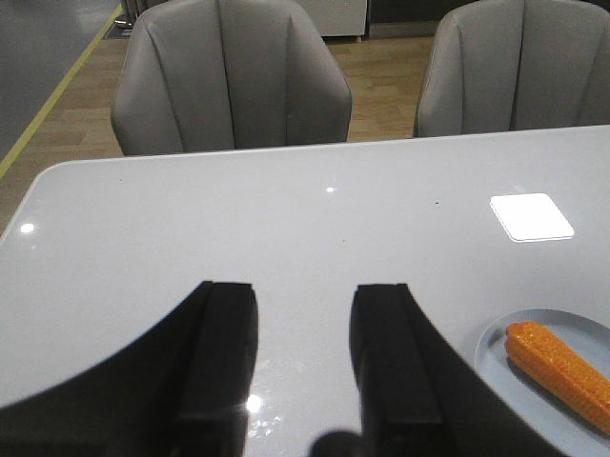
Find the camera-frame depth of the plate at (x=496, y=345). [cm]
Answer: 51.3 cm
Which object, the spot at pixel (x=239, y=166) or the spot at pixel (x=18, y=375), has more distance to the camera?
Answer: The spot at pixel (x=239, y=166)
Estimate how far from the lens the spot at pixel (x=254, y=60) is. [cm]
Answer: 102.9 cm
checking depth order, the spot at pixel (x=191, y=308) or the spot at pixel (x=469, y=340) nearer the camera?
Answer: The spot at pixel (x=191, y=308)
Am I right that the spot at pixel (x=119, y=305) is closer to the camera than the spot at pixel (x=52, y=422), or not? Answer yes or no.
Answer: No
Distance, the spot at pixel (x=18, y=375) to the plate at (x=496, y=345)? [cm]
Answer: 51.0 cm
